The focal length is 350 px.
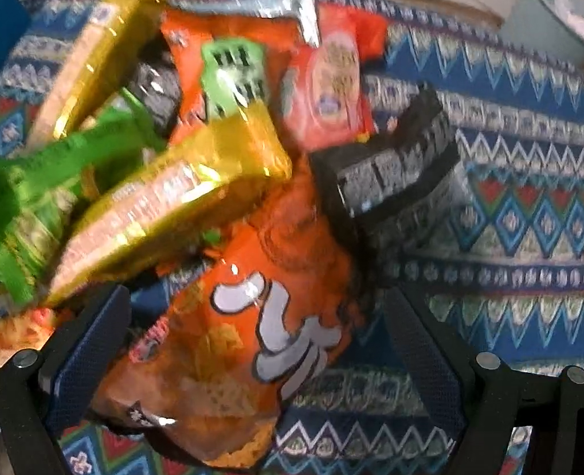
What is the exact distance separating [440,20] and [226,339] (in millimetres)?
296

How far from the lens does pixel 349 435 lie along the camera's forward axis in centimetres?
19.2

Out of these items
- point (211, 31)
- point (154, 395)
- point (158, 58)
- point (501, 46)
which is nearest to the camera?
point (154, 395)

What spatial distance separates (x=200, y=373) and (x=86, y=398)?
0.065 metres

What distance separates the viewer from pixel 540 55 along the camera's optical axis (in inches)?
9.71

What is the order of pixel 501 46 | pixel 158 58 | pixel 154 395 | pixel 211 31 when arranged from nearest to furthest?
pixel 154 395 → pixel 211 31 → pixel 158 58 → pixel 501 46

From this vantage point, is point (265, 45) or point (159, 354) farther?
point (265, 45)

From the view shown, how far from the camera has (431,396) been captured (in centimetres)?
7.9

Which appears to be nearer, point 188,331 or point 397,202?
point 188,331

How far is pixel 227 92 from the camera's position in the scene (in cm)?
16.6

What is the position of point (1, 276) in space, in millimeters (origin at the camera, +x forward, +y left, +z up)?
(122, 132, -23)

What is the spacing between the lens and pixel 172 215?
14.5 centimetres

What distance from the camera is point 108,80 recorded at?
6.91 inches

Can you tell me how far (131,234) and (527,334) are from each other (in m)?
0.268

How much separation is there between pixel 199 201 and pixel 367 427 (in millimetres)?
167

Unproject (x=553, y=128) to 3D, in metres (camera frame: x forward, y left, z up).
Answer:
(0.245, -0.240, 0.088)

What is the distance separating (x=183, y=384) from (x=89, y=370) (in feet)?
0.200

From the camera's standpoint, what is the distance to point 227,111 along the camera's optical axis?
0.544 ft

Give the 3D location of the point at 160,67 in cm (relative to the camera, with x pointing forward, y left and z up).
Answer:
(19.1, 8.1, 10.5)

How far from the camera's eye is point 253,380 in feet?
0.463

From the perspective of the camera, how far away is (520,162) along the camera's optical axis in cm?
24.3

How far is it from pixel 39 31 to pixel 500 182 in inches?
16.88
